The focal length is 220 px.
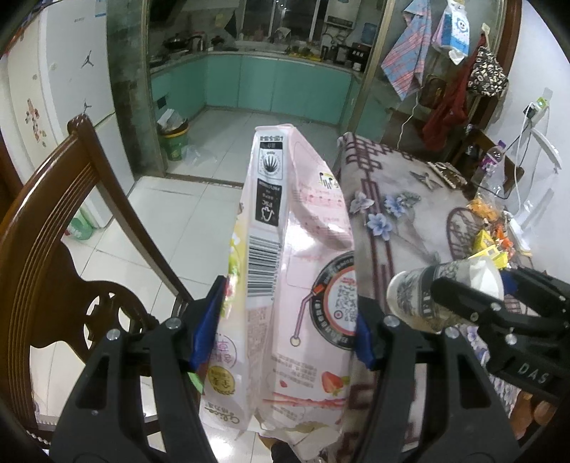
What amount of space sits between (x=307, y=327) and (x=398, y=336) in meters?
0.037

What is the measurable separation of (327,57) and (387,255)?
269.6 centimetres

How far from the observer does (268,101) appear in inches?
90.72

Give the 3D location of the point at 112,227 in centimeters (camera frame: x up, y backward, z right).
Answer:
(-2.9, -112.3, -113.4)

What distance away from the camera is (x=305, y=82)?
6.781 feet

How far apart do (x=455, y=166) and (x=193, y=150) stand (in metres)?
1.900

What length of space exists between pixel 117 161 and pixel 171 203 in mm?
510

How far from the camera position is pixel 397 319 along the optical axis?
75mm

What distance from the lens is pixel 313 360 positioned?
0.078m

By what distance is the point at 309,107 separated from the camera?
2.307 metres

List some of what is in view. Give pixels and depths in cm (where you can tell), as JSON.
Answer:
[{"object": "wooden chair", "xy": [53, 228]}, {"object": "cup", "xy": [410, 293], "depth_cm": 13.7}, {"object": "tall pink drink carton", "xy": [296, 266], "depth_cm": 9.2}]

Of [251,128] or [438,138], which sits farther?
[251,128]

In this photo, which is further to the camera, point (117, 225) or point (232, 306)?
point (117, 225)

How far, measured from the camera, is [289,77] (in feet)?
6.679

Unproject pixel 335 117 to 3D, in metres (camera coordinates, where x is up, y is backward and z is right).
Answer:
(1.270, -2.359, 0.624)

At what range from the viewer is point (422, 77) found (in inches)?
29.25

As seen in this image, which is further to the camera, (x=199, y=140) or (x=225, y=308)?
(x=199, y=140)

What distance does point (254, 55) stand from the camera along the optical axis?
186.3 cm
